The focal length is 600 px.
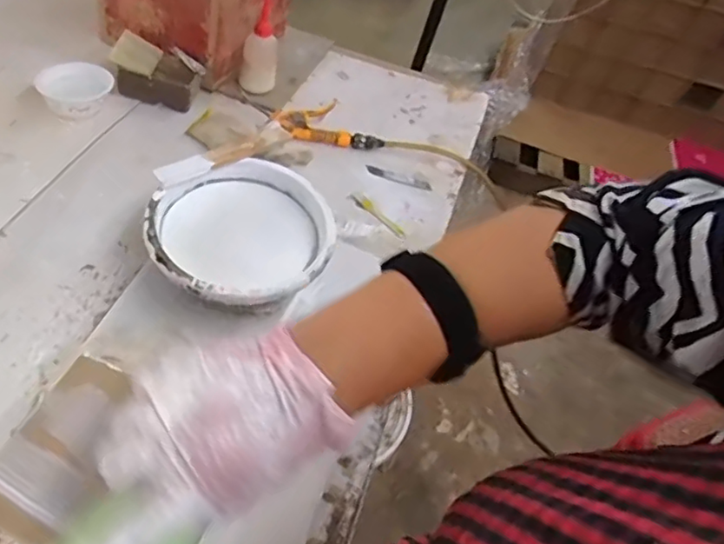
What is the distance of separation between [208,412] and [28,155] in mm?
685

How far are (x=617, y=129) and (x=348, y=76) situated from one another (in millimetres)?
1529

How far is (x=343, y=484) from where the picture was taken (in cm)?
63.0

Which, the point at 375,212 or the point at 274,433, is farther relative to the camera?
the point at 375,212

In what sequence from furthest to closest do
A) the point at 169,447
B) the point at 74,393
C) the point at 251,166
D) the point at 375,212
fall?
1. the point at 375,212
2. the point at 251,166
3. the point at 74,393
4. the point at 169,447

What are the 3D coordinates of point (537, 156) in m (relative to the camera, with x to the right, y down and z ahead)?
(0.554, -0.381, 2.018)

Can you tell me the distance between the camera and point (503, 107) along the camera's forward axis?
2099mm

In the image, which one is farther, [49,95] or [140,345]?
[49,95]

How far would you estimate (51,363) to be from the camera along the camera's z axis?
616 millimetres

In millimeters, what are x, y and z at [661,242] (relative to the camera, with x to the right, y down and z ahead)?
(144, -16, 319)

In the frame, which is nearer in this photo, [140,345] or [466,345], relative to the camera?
[466,345]

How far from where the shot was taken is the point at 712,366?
0.976 ft

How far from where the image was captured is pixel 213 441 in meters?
0.28

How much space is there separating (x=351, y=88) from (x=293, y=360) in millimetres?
868

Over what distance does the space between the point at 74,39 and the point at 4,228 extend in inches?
19.05

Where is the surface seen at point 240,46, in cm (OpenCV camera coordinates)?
(-20.6, -38.0, 95.5)

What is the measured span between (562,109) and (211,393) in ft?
7.33

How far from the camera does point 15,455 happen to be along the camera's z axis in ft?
1.05

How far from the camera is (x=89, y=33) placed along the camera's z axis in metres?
1.00

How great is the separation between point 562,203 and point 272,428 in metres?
0.21

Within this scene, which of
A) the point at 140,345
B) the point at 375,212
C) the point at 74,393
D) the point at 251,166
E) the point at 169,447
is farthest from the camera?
the point at 375,212

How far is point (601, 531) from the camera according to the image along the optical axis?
0.26 metres

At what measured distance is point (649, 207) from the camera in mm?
343
